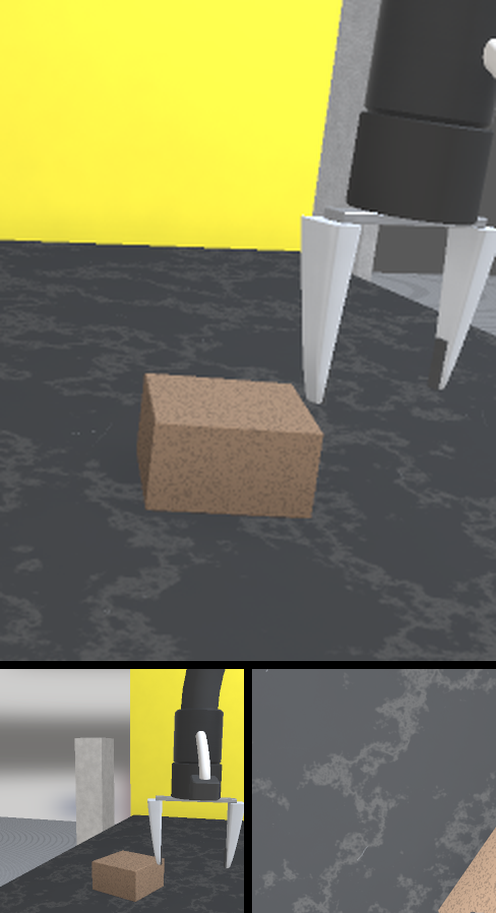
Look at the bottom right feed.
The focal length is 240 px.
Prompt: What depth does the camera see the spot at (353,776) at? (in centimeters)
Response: I'd say 16.0 centimeters.

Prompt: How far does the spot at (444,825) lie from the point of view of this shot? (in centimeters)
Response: Maybe 16.6 centimeters.

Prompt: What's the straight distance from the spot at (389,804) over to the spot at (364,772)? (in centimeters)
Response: approx 2.7 centimeters

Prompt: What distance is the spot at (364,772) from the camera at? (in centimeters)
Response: Somewhere near 16.0 centimeters.

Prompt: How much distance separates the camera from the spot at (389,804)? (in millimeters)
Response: Approximately 164 millimeters.

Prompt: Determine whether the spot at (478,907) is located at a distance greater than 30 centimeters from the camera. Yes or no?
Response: no

